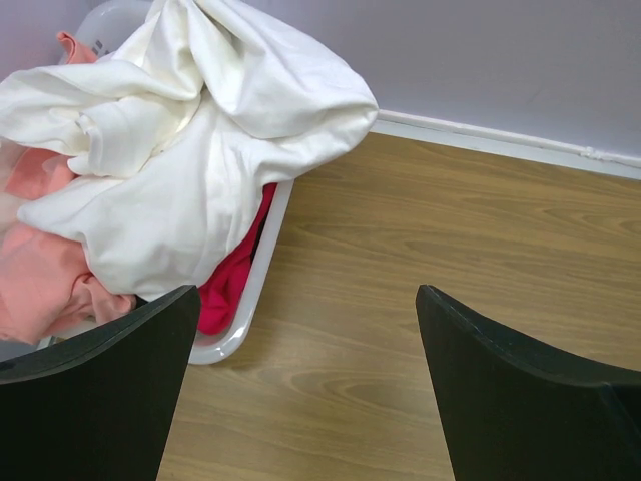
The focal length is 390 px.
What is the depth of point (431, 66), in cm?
42.9
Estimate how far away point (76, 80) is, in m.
0.279
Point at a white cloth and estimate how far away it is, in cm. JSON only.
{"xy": [281, 105], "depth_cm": 28.5}
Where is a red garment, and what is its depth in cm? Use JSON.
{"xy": [221, 293], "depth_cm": 35.5}
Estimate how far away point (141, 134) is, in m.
0.291
